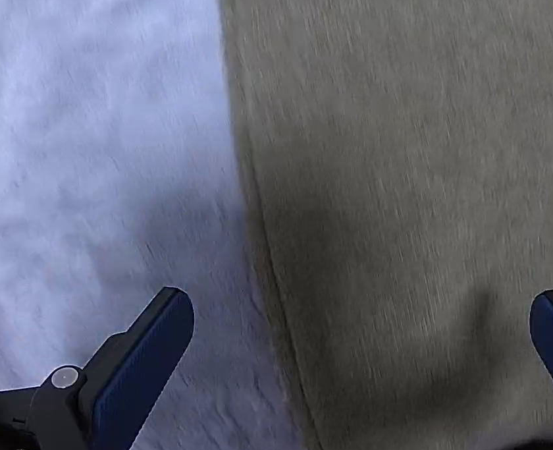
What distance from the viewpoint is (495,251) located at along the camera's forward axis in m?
0.123

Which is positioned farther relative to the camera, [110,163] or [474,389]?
[474,389]

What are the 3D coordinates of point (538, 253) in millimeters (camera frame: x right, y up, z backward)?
(92, -13, -123)

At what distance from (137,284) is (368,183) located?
0.078 meters

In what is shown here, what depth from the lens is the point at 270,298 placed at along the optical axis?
12.4 centimetres

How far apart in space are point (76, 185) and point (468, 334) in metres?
0.139

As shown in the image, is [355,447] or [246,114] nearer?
[246,114]

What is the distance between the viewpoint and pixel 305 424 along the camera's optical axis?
0.133 metres

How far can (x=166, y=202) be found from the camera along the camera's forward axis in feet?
0.391

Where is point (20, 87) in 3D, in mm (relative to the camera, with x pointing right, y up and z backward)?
(-87, 40, -109)

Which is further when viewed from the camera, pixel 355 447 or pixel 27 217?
pixel 355 447

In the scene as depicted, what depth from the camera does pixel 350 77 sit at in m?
0.109

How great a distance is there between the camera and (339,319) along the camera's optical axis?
12.5cm

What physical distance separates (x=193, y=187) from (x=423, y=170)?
69mm

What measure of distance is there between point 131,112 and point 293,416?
112mm

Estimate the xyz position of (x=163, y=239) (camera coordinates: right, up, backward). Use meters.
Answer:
(-0.035, -0.005, -0.121)

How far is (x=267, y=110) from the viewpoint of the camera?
0.365ft

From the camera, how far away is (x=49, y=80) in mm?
110

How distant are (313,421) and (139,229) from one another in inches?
3.40

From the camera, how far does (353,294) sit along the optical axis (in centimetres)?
12.3
